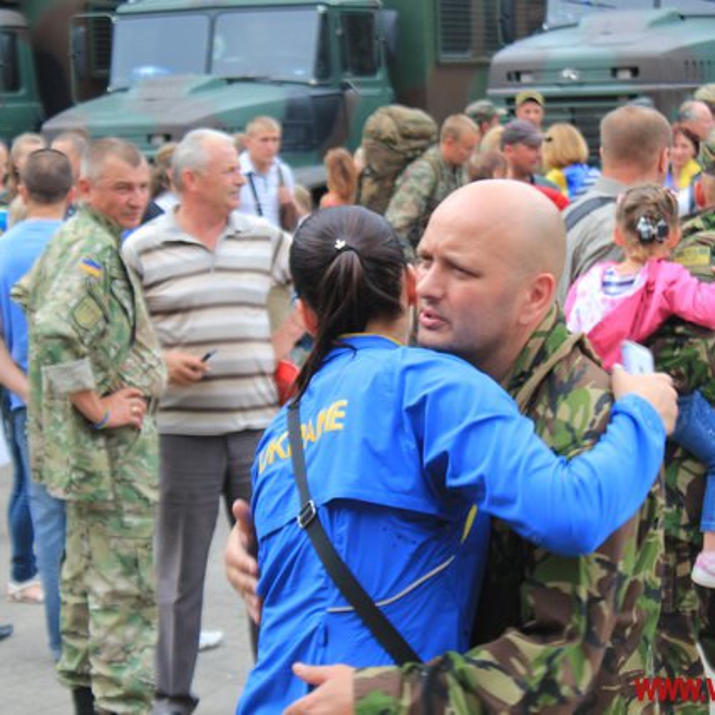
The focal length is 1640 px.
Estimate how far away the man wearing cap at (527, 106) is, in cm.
1256.2
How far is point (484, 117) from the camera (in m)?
12.715
